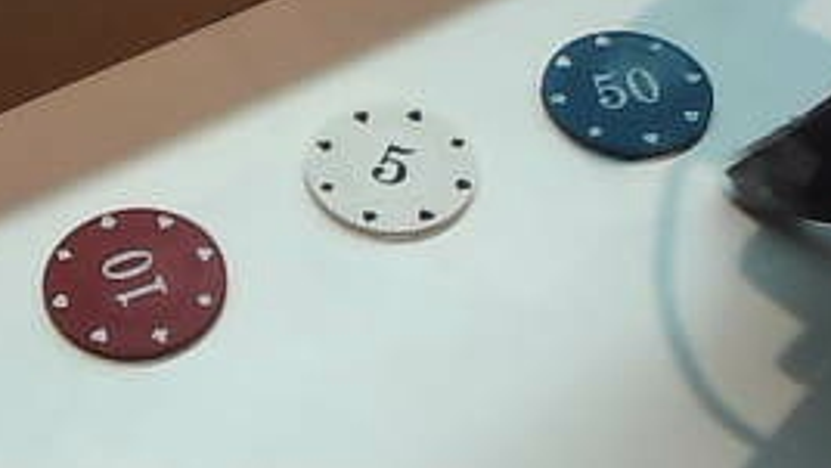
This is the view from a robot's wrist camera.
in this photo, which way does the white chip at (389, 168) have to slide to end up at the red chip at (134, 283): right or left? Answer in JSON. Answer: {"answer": "left"}
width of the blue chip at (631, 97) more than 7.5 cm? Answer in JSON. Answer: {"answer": false}
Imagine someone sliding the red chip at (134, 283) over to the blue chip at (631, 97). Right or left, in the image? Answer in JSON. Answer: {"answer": "right"}
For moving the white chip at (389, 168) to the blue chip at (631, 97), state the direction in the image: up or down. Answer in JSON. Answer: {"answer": "up"}
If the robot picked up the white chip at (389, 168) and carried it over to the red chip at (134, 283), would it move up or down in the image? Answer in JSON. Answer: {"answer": "down"}
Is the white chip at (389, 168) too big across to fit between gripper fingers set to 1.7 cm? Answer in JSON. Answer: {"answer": true}
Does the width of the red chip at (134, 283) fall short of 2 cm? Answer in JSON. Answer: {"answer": false}
